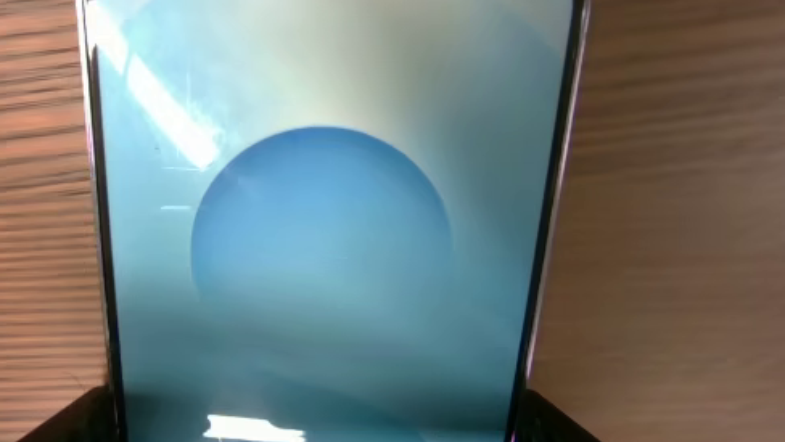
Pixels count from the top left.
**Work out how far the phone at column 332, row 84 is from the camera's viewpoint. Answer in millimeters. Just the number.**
73

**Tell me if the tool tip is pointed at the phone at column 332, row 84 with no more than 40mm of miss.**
no

